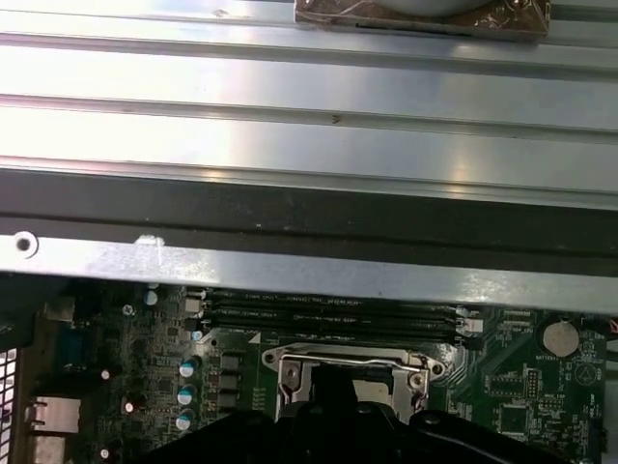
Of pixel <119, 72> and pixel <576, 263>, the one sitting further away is pixel <119, 72>.
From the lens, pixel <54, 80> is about 24.3 centimeters away.
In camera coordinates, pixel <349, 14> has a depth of 23.5 centimeters.
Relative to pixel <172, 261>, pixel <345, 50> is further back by 17.7 centimeters.
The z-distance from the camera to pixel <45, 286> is 15.9 centimeters.
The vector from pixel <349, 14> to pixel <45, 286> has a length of 22.2 centimeters.
